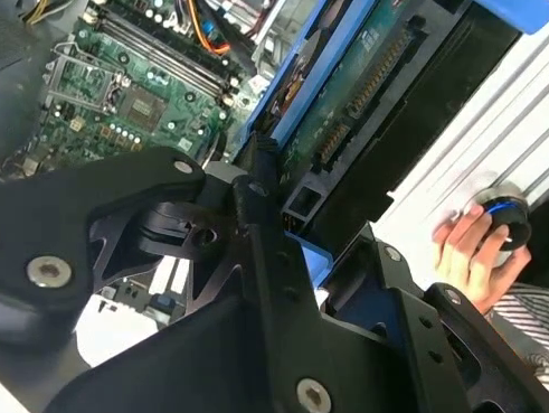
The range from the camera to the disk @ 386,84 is 0.113 m.
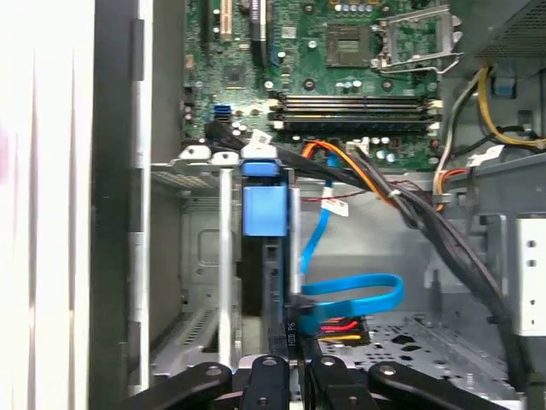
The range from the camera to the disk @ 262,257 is 0.183 m.
